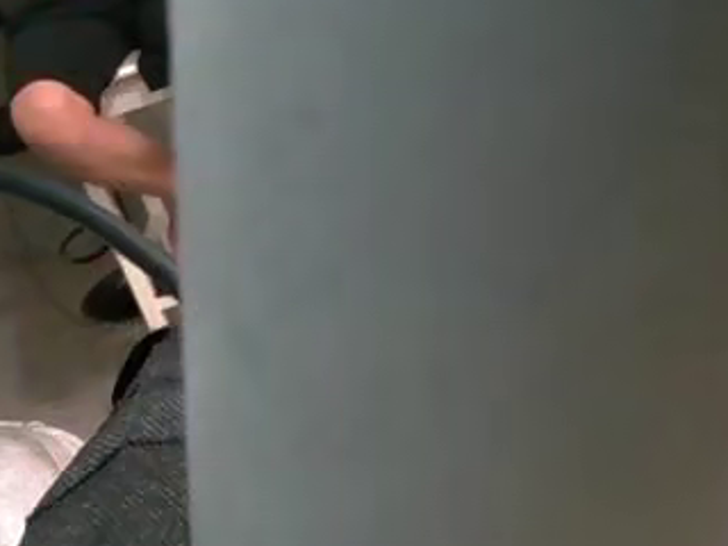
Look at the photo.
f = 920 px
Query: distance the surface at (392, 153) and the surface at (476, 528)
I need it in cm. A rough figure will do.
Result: ~2 centimetres.
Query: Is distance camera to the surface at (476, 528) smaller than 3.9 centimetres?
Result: No.
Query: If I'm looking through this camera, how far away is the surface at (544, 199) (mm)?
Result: ~45 millimetres.
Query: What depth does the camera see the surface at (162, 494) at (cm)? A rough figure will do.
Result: ~7 centimetres.
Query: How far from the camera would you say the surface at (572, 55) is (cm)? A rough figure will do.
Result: ~4 centimetres.
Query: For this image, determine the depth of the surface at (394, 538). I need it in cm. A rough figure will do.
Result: ~6 centimetres.
